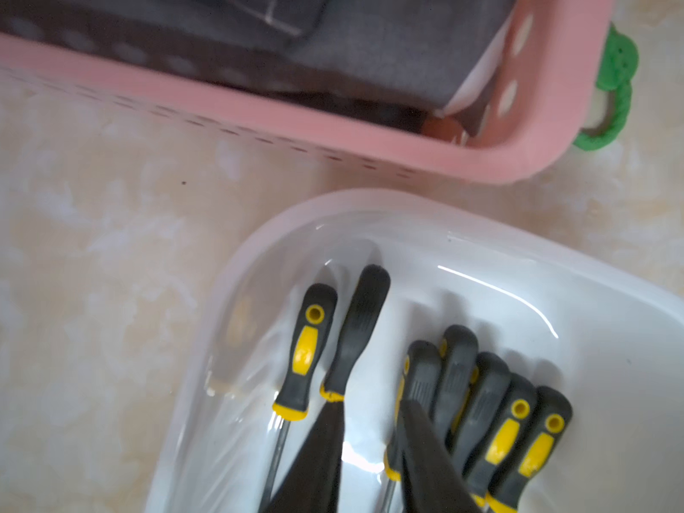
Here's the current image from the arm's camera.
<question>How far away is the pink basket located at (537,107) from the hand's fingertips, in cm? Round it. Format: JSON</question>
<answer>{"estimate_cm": 9}</answer>
